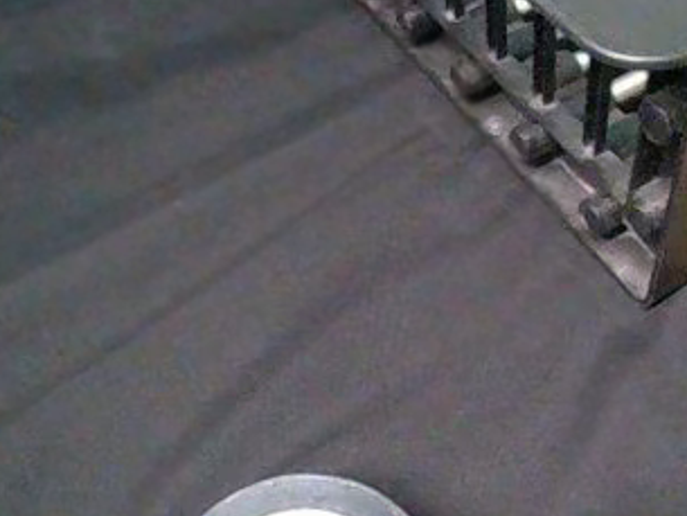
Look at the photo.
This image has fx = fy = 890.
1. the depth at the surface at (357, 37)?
0.304 m
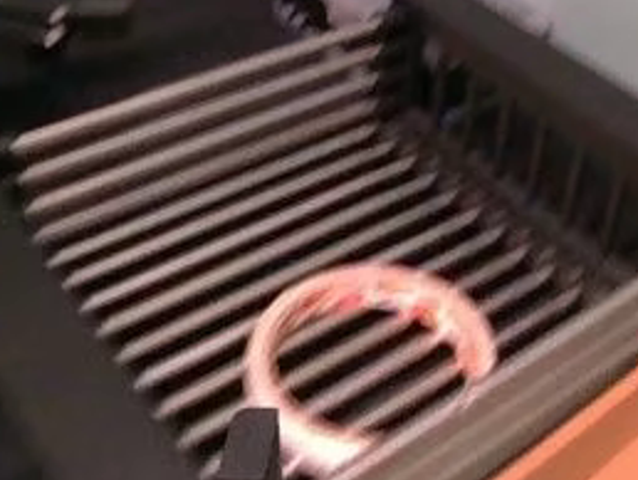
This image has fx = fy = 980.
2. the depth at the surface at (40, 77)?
0.561 m
